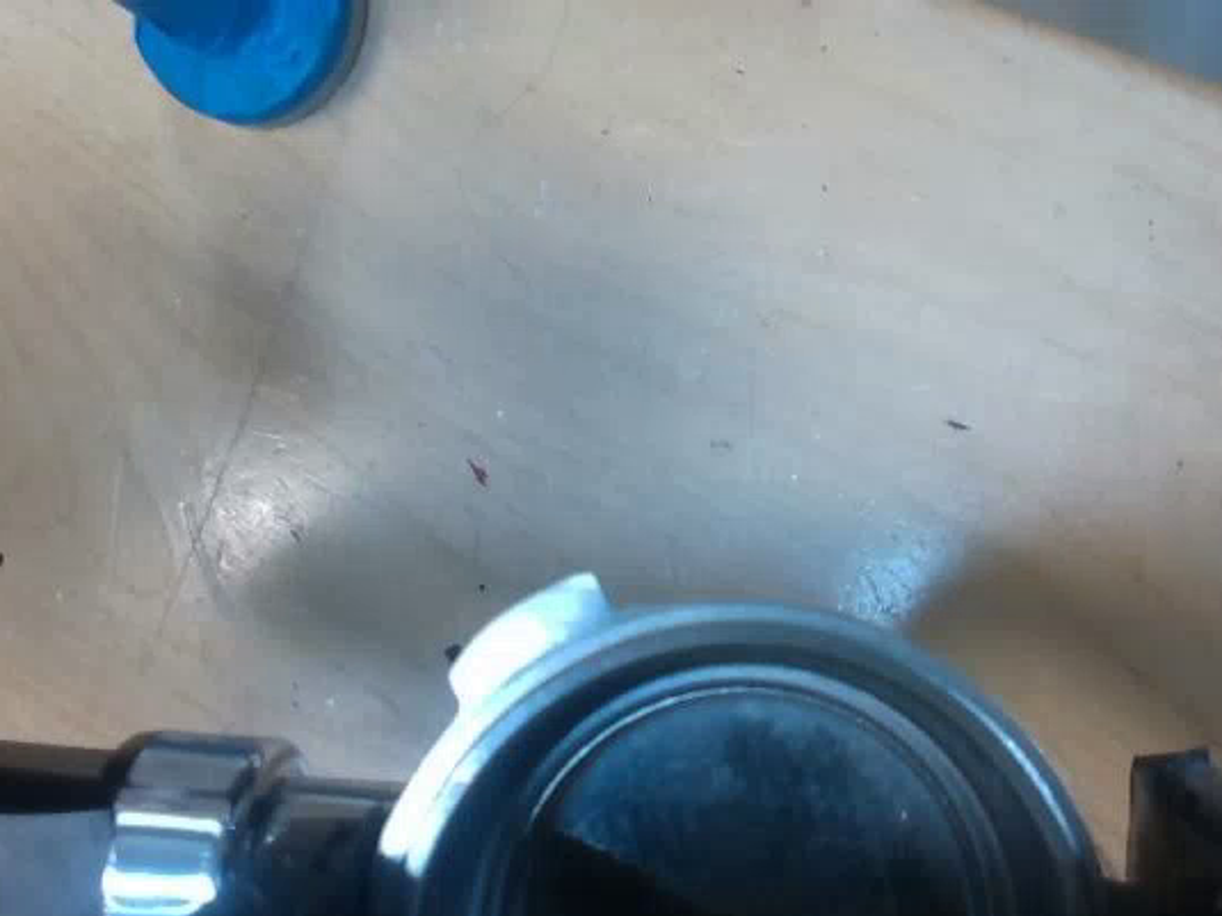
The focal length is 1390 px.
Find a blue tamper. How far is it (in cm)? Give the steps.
Location: (250, 62)
Edge pixels: (147, 62), (352, 62)
Apparent size = 352 - 147 = 205 px
Actual size ≈ 4.3 cm
Depth = focal length × actual size / apparent size = 1390 × 4.3 / 205 = 29.2 cm
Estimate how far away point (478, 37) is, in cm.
29.4
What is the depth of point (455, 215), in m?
0.296
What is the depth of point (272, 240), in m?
0.307
